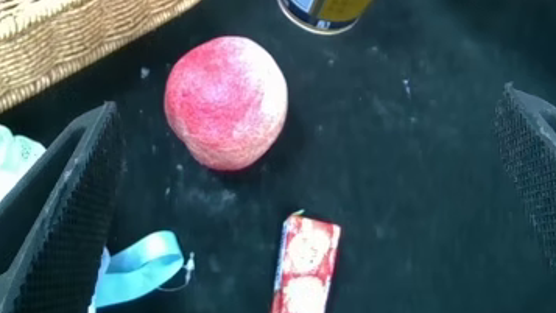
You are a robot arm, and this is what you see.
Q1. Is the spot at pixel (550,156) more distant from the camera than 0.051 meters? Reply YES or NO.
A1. YES

